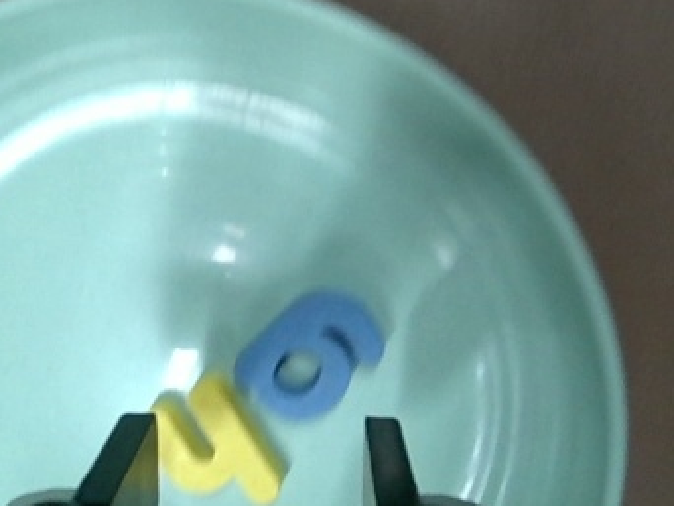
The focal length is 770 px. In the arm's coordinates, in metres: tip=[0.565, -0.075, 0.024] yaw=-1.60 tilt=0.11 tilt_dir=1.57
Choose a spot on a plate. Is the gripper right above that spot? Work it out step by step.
Plate: at (52, 217)
Where the gripper would land: (271, 441)
Gap right in the image ~ -0.054 m
Gap up in the image ~ 0.054 m
Image right, in the arm's axes = (cos(yaw), sin(yaw)) = (cos(-1.60), sin(-1.60)) = (-0.029, -1.000)
Image up, in the arm's axes = (-sin(yaw), cos(yaw)) = (1.000, -0.029)
Move = gap right * image right + gap up * image up = -0.054 * (-0.029, -1.000) + 0.054 * (1.000, -0.029) = (0.056, 0.052) m
Target = tip + move = (0.565, -0.075) + (0.056, 0.052) = (0.621, -0.023) m
Length of the move = sqrt(0.056**2 + 0.052**2) = 0.076 m
Lined up (within 0.02 m)? 0.076 >= 0.02, so no
